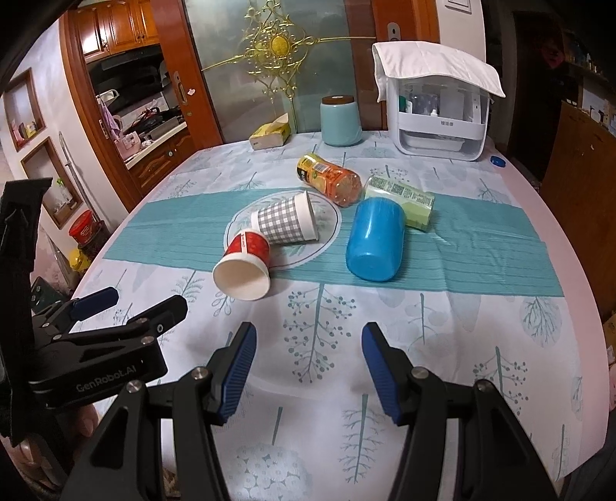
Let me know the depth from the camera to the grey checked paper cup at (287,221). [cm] 31.3 cm or so.
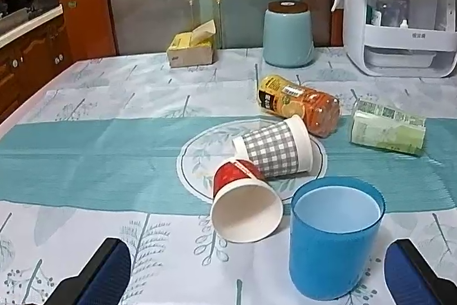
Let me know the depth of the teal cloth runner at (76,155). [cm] 49.4 cm or so.
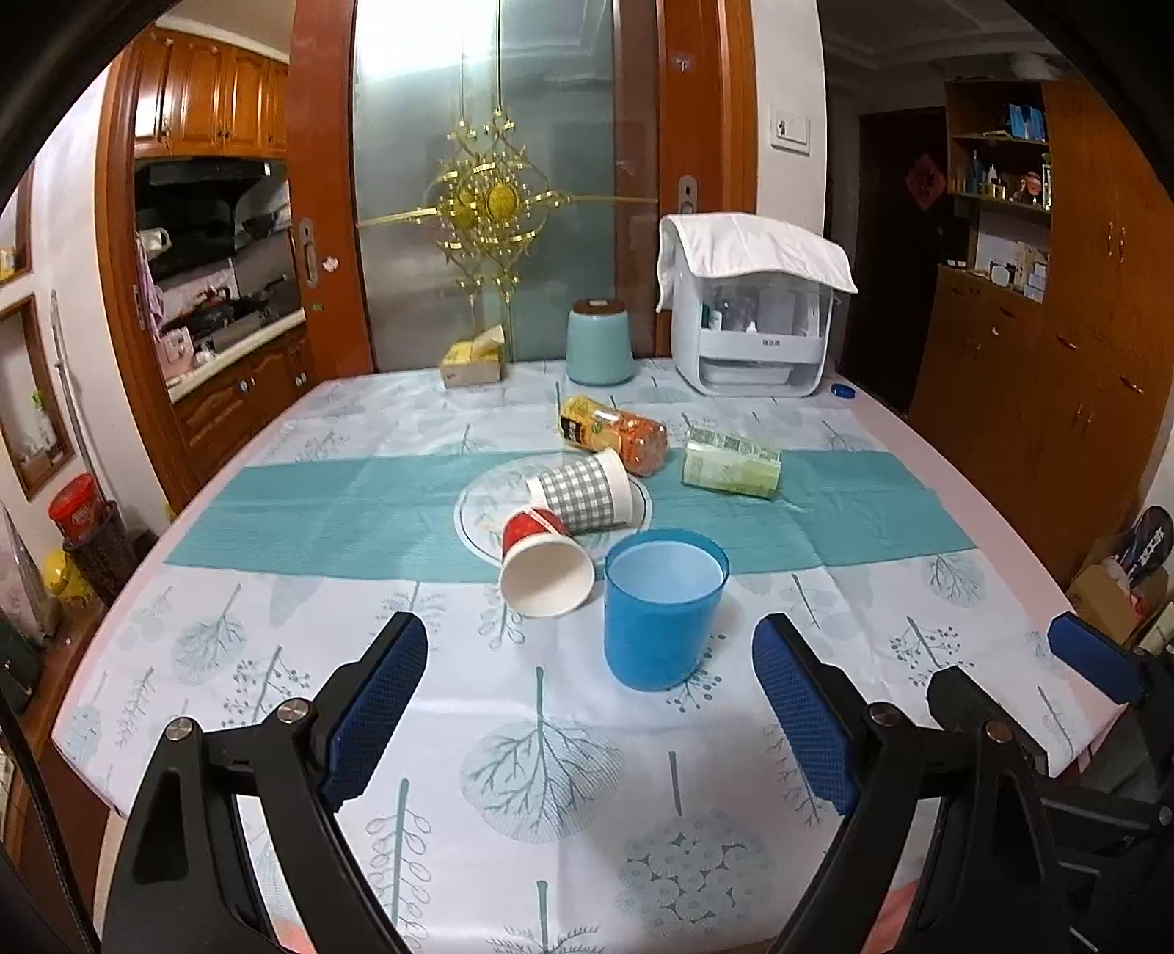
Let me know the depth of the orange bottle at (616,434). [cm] 49.8 cm or so.
